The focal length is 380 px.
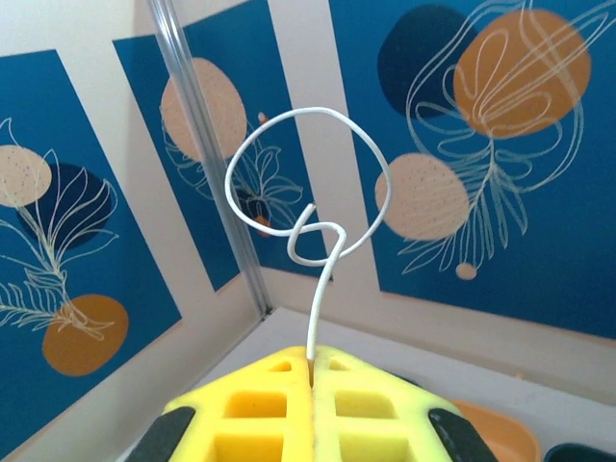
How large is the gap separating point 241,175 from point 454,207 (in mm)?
513

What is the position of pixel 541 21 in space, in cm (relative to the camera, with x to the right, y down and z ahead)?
(28.8, -25.6, 45.8)

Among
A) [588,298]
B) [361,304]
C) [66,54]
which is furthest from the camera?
[361,304]

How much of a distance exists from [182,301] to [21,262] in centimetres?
35.1

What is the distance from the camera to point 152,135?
0.818 meters

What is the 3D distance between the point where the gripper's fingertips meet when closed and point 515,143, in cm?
55.8

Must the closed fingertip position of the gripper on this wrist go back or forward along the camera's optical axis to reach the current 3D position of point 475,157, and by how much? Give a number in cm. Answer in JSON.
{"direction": "forward", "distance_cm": 48.6}

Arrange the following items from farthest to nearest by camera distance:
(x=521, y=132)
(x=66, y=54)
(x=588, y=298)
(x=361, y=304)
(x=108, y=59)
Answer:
1. (x=361, y=304)
2. (x=108, y=59)
3. (x=66, y=54)
4. (x=588, y=298)
5. (x=521, y=132)

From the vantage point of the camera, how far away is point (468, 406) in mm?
616

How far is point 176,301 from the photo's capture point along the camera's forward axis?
0.907 m

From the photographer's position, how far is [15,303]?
0.650 metres

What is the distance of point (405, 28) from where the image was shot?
0.552 metres

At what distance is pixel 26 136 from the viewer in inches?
25.28

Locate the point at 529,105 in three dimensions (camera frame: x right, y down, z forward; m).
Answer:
(0.302, -0.169, 0.505)

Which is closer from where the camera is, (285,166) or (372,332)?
(285,166)

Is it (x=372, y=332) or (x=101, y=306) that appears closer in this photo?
(x=101, y=306)

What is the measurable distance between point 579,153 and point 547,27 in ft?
0.545

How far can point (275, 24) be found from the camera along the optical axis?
26.62 inches

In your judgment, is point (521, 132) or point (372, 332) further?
point (372, 332)

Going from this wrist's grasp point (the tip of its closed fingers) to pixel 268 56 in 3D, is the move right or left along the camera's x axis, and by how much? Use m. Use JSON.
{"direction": "left", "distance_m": 0.074}

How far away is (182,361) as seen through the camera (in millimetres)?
935

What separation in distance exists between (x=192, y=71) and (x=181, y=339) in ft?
2.074

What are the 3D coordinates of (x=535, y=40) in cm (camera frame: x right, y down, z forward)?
(28.8, -23.9, 47.0)

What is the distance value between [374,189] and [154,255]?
508 millimetres

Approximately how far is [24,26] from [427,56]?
0.660 m

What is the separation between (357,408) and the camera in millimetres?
74

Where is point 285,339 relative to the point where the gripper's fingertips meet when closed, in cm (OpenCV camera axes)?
(-5.4, 24.2, 87.1)
